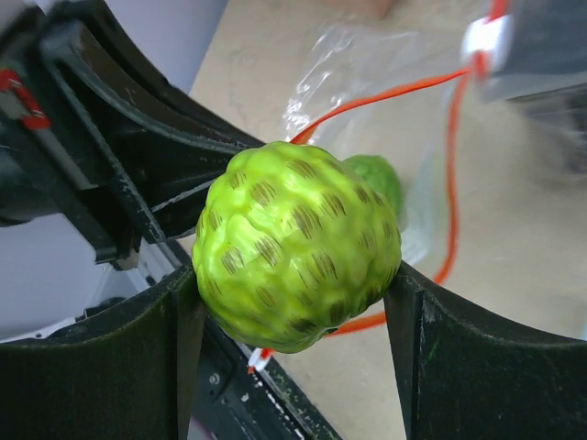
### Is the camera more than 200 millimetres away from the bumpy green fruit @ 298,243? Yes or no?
no

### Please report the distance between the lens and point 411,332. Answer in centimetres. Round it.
It's roughly 11 centimetres from the lens.

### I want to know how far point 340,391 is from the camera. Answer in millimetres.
Roughly 372 millimetres.

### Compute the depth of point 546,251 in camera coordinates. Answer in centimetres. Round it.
The depth is 28 centimetres.

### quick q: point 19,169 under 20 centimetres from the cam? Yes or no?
yes

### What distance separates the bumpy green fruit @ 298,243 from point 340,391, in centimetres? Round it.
They're about 32 centimetres apart.

